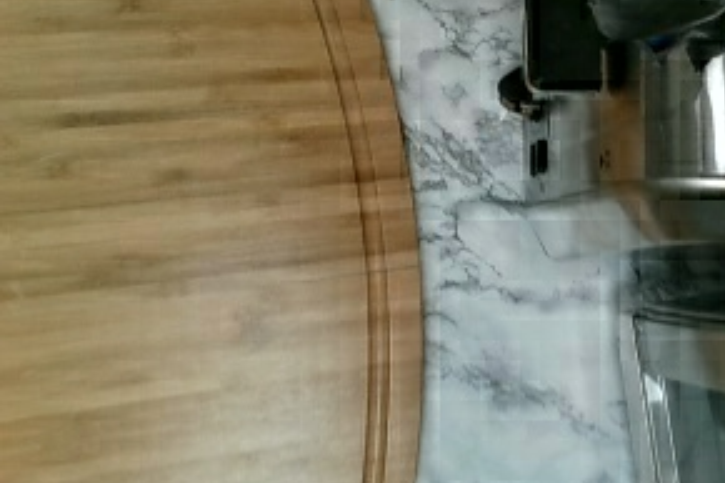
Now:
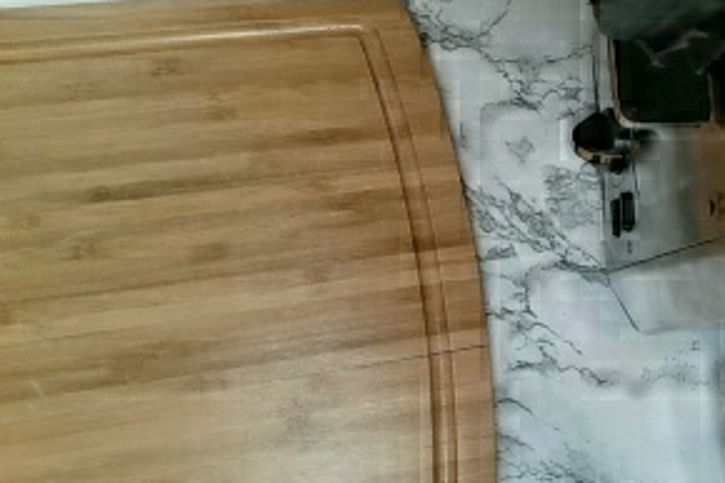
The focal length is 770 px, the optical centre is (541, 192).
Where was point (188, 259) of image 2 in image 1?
[151, 181]
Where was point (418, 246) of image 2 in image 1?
[359, 177]
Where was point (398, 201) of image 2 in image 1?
[342, 136]
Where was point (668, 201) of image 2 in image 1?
[571, 151]
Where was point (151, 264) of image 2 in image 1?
[117, 184]
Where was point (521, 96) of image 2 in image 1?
[455, 44]
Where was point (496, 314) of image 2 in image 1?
[428, 238]
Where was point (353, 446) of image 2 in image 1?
[299, 347]
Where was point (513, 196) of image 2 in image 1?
[446, 135]
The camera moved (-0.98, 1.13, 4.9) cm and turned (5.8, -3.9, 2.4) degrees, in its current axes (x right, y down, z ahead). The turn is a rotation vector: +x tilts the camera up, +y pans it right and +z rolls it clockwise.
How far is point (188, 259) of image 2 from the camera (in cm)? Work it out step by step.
Match in image 1: (151, 181)
Lens distortion: small
With the camera's turn undone = (151, 181) rotated by (-5.8, 3.9, -2.4) degrees = (215, 273)
Parallax in x = 215 - 188 = 27 px
Pixels from centre = 215 - 541 = -326 px
Depth = (focal length × move right - pixels from centre × move ahead) / parallax = (770 × (-0.98) - (-326) × 4.9) / 27 = (-754.6 - (-1597.4)) / 27 = 842.8 / 27 = 31.2 cm
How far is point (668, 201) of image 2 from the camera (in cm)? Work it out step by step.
Match in image 1: (571, 151)
Lens distortion: small
With the camera's turn undone = (571, 151) rotated by (-5.8, 3.9, -2.4) degrees = (624, 227)
Parallax in x = 624 - 668 = -44 px
Pixels from centre = 624 - 541 = 83 px
Depth = (focal length × move right - pixels from centre × move ahead) / parallax = (770 × (-0.98) - 83 × 4.9) / (-44) = (-754.6 - 406.7) / (-44) = -1161.3 / (-44) = 26.4 cm
